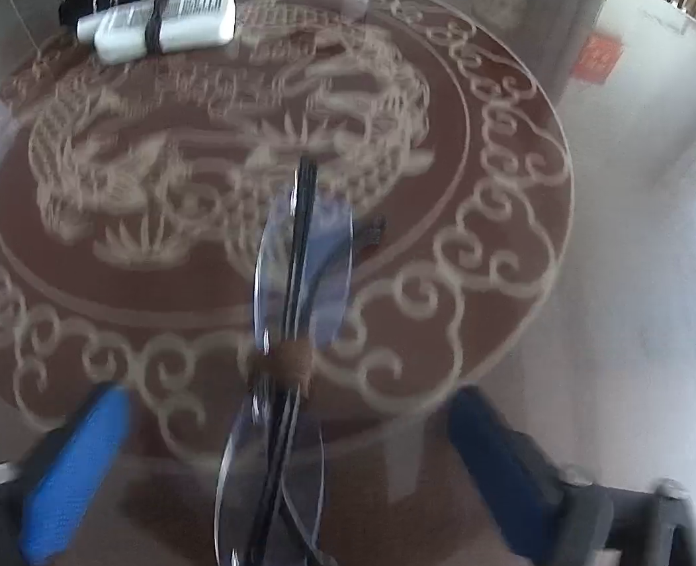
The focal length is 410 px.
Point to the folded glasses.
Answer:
(291, 349)

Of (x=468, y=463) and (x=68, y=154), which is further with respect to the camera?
(x=68, y=154)

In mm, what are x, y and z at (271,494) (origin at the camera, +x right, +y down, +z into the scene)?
(-18, 56, 96)

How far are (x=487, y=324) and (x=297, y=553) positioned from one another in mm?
90

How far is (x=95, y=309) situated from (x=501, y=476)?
131 millimetres

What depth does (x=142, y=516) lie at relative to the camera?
0.094 meters

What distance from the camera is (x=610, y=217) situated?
0.150 metres

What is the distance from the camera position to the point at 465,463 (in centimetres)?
9.8

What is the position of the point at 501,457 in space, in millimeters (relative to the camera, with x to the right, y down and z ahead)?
(36, 39, 82)

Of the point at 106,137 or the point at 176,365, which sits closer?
the point at 176,365

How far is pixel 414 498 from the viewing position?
0.341 ft

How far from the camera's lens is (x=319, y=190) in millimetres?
143

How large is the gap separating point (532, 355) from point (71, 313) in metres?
0.157

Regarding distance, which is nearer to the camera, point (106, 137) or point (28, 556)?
point (28, 556)

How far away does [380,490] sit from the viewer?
104mm

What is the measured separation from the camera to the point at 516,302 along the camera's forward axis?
131 millimetres

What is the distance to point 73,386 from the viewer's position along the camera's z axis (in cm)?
10.7

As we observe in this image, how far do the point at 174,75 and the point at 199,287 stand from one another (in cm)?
11.9
